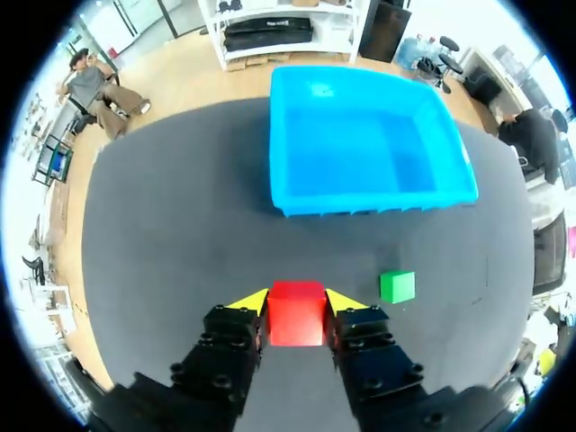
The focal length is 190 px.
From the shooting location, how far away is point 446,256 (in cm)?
19.8

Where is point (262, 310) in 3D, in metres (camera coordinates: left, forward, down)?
(0.018, 0.089, 0.047)

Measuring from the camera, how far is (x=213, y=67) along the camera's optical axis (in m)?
1.203

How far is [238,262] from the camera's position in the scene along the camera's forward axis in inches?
7.74

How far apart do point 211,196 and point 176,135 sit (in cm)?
13.3

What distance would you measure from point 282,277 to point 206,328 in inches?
5.00

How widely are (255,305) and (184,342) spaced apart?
0.185m

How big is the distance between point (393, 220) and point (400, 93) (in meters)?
0.177

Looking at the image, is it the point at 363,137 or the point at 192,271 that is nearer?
the point at 192,271

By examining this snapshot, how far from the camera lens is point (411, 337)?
0.179 meters

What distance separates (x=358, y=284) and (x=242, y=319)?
152 millimetres

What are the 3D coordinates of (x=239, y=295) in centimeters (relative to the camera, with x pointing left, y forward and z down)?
(6.2, 18.9, 8.3)

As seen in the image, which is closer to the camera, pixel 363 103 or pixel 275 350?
pixel 275 350

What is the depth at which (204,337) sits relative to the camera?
0.214 feet

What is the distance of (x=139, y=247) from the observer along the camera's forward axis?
0.194m

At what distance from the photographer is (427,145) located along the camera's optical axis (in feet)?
0.698

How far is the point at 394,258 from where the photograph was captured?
199mm

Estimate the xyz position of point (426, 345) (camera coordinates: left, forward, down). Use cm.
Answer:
(-18.2, 17.5, 17.6)

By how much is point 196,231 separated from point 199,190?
0.169 ft

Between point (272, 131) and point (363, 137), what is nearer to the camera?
point (272, 131)

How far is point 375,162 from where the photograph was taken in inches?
8.53
